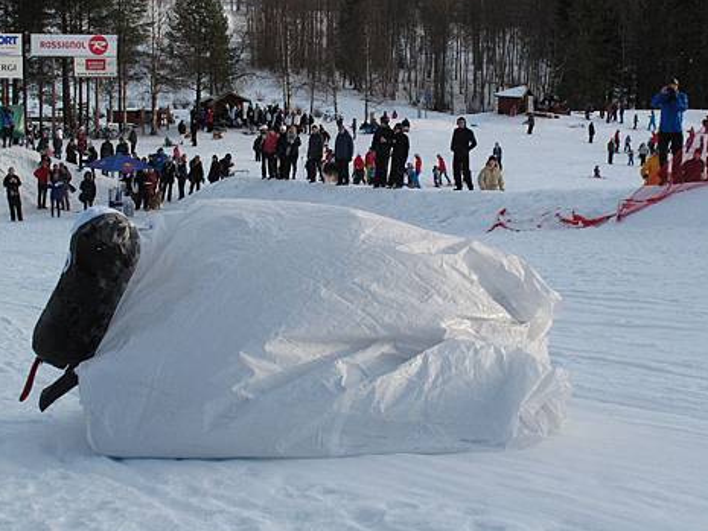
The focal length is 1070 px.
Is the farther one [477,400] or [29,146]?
[29,146]

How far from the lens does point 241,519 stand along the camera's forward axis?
460 centimetres

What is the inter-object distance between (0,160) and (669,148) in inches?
827

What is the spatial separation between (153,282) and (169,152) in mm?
37376

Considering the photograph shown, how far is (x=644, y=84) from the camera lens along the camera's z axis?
74124mm

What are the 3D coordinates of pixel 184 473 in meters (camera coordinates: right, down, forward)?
(-0.83, 1.03, 5.28)

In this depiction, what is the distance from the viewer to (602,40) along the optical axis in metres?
71.9

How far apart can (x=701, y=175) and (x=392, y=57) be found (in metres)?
62.8

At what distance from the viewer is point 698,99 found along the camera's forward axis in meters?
71.6

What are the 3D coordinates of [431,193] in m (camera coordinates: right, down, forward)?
(1.51, -1.39, 20.84)

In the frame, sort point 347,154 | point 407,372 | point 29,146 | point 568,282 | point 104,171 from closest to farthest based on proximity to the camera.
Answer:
point 407,372 < point 568,282 < point 347,154 < point 104,171 < point 29,146

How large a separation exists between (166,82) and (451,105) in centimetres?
2579

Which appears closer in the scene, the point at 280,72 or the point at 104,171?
the point at 104,171

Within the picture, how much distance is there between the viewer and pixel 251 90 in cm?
7397

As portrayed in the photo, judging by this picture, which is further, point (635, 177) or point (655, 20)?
point (655, 20)

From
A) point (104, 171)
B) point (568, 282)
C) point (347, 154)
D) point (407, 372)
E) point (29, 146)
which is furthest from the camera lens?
point (29, 146)

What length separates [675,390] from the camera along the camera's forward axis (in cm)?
686

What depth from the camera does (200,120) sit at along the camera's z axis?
52183 millimetres

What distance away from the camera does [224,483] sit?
5099 millimetres

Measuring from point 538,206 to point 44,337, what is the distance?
45.6 ft

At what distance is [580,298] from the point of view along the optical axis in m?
10.8

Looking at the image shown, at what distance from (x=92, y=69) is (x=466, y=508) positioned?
122ft

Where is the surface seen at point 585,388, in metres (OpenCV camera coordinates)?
(1.54, 0.82, 7.08)
